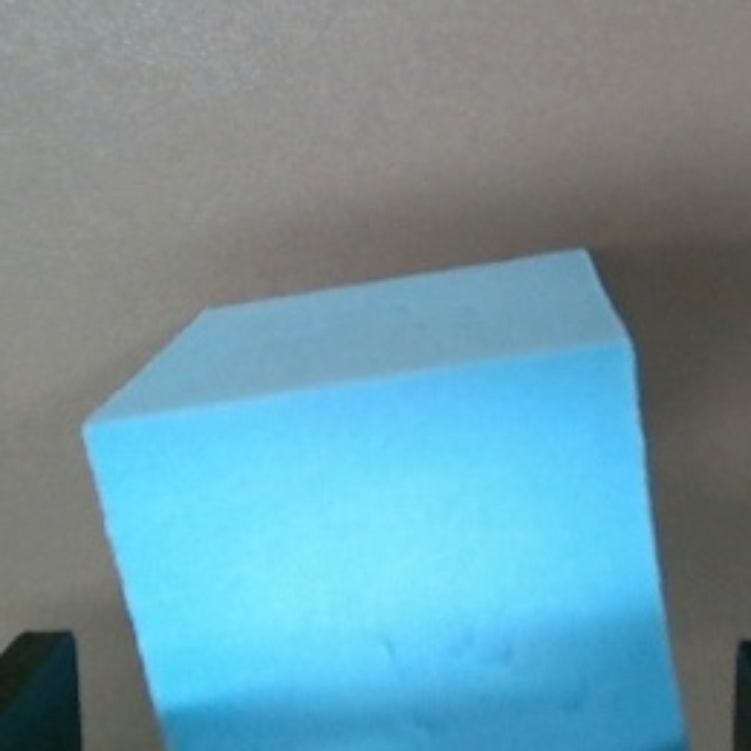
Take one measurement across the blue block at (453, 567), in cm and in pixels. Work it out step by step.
Actual size ≈ 5.6 cm
Edges: (135, 621), (653, 534)
Size in pixels = sqrt((653 - 135)^2 + (621 - 534)^2) = 525 px
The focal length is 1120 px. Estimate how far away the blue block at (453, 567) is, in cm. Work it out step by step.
Depth = focal length * actual size / size in pixels = 1120 * 5.6 / 525 = 11.9 cm
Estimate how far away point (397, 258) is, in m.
0.180
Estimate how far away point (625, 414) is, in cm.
11.7
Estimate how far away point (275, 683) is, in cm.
12.0
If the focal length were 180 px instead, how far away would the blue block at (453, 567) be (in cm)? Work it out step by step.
Depth = focal length * actual size / size in pixels = 180 * 5.6 / 525 = 1.9 cm
